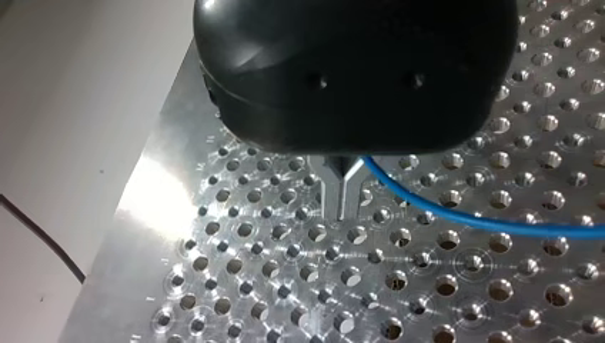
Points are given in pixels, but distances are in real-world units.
Q: The spot at pixel (10, 299) from the spot at pixel (221, 293), distance? A rough figure will do. Tell me briefly.
A: The distance is about 97 cm.
Q: The spot at pixel (10, 299) is less than 69 cm from camera, true?
A: nope
Q: Which has the larger distance to the camera, the spot at pixel (221, 293) or the spot at pixel (154, 36)? Tell me briefly.
A: The spot at pixel (154, 36) is further away.
Q: I'd like the distance from the camera to the spot at pixel (367, 325). A rough figure will do. Tell me briefly.
A: Estimated at 18 cm.
